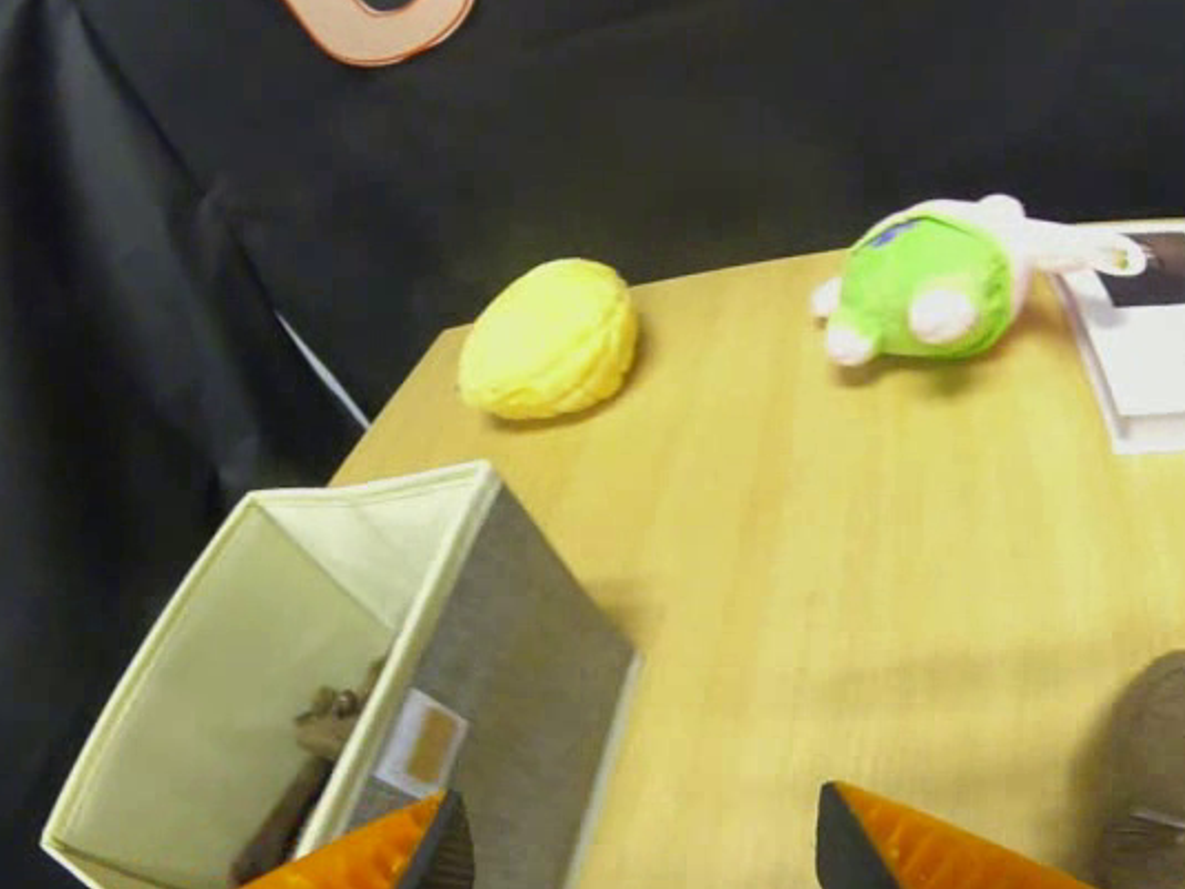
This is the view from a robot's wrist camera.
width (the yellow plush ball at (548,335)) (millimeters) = 149
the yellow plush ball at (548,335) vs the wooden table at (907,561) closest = wooden table
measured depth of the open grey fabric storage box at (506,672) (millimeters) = 298
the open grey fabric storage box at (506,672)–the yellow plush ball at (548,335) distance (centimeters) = 36.0
